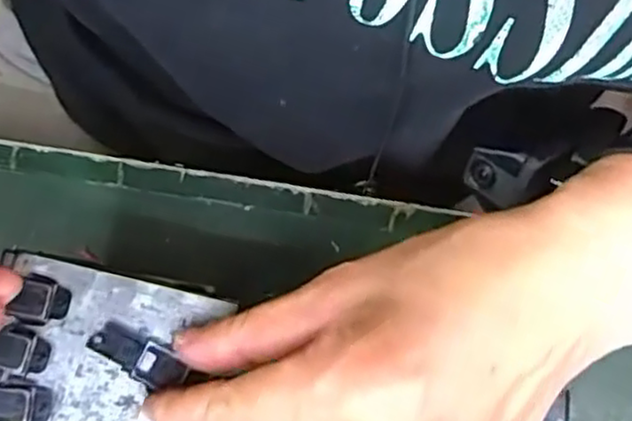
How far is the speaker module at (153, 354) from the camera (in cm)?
24.0
